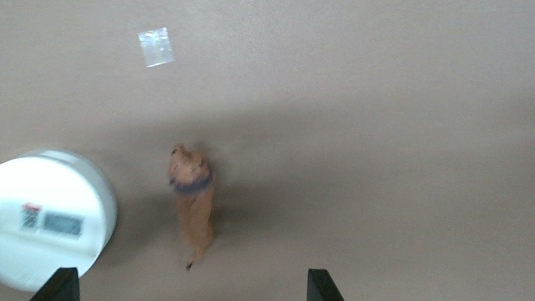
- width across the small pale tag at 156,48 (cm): 2.6
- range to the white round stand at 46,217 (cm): 32.9
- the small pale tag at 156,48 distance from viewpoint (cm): 33.5
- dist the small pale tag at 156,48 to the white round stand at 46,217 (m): 0.173
